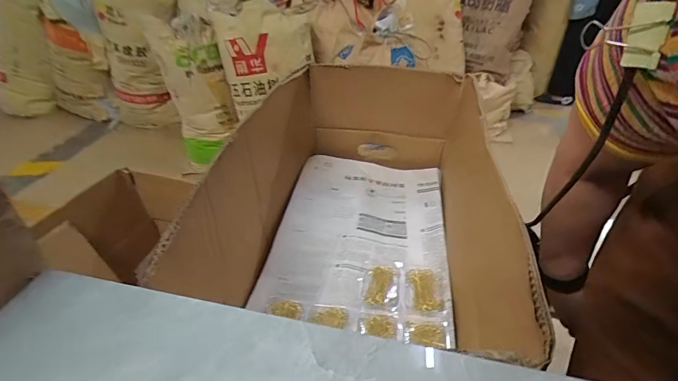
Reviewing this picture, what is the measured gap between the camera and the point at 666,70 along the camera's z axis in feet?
0.631

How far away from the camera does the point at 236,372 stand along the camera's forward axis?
18.4cm

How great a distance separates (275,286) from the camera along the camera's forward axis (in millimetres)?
614

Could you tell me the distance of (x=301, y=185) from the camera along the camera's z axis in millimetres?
793

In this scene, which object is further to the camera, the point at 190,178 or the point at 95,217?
the point at 190,178

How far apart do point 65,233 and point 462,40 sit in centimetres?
176.0

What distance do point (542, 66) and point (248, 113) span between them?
1.803 metres

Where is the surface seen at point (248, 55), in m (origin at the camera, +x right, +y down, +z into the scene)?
(-0.366, -0.545, 1.500)

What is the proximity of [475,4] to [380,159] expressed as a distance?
1.355m

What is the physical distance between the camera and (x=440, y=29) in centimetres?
166.9

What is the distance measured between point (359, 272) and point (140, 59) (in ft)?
6.397

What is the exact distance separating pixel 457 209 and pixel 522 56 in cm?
186.8

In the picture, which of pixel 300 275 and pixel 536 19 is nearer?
pixel 300 275

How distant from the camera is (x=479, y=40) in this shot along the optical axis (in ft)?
6.125

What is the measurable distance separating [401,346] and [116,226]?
2.704ft

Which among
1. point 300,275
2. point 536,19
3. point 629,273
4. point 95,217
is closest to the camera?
point 629,273

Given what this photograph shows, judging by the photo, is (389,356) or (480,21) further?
(480,21)

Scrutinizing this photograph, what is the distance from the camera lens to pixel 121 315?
206 millimetres

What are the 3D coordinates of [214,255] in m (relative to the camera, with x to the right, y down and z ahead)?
(-0.192, 0.099, 0.568)

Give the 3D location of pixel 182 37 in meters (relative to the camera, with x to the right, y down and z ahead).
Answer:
(-0.720, -0.703, 1.706)

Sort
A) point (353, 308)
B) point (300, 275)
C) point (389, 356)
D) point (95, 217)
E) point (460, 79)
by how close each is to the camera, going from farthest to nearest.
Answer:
point (95, 217)
point (460, 79)
point (300, 275)
point (353, 308)
point (389, 356)

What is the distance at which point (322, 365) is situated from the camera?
0.613ft

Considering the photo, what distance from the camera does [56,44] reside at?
227.2 centimetres
